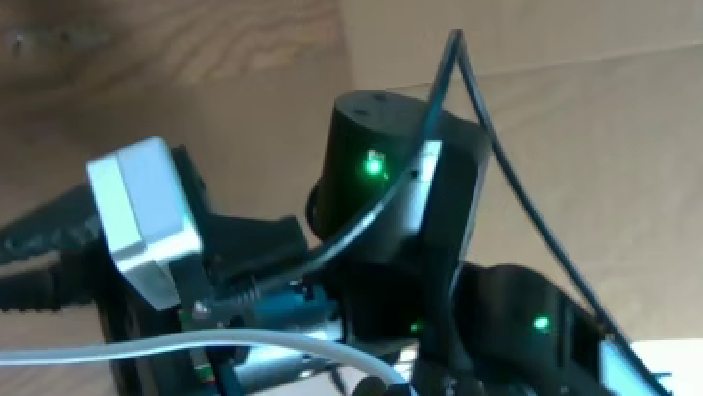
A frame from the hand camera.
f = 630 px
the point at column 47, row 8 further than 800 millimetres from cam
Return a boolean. false
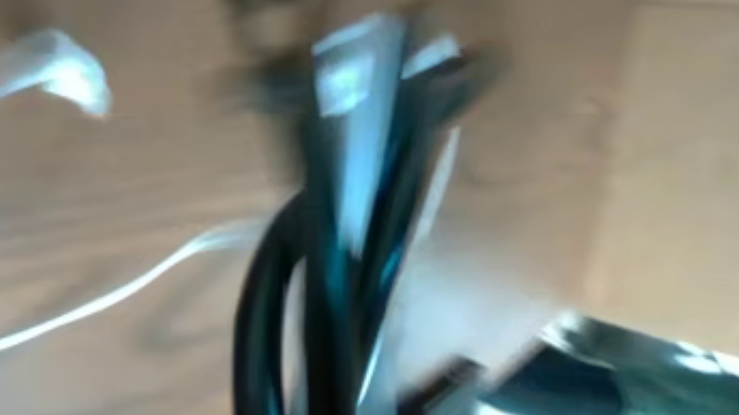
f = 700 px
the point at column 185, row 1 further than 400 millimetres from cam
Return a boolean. false
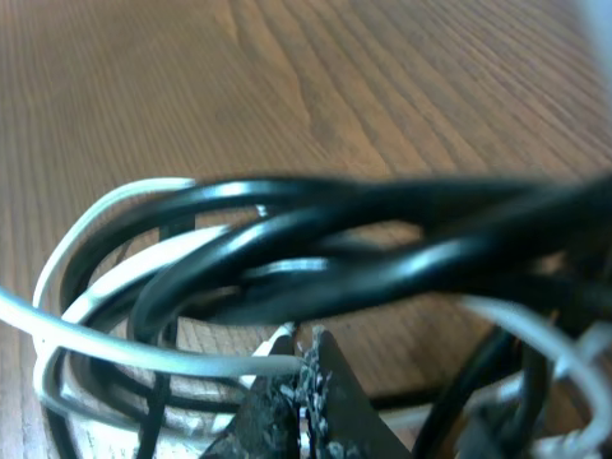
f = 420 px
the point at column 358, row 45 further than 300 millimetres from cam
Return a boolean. false
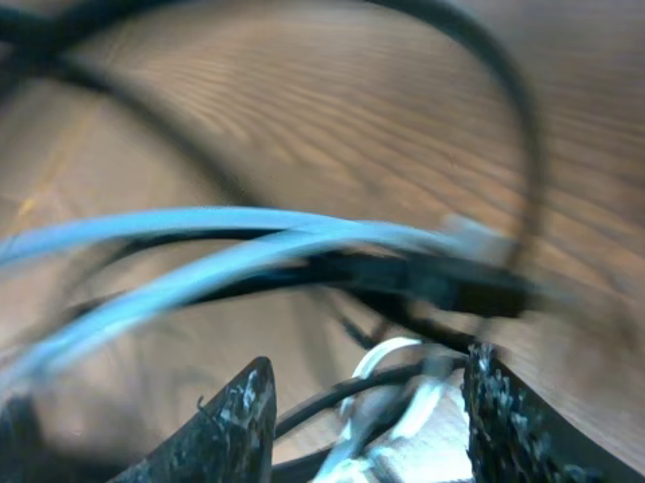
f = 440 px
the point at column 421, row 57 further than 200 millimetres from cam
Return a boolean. true
